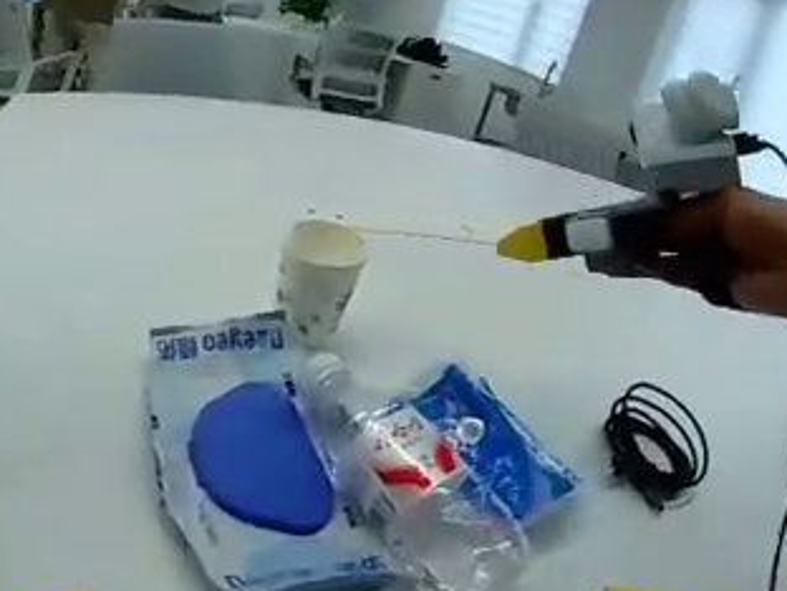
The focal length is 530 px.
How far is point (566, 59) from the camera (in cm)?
286.3
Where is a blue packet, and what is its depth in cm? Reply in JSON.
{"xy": [513, 463], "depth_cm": 34.0}
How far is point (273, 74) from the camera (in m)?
1.102
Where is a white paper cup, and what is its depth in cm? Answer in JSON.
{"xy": [321, 258], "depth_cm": 36.9}
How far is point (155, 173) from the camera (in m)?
0.610
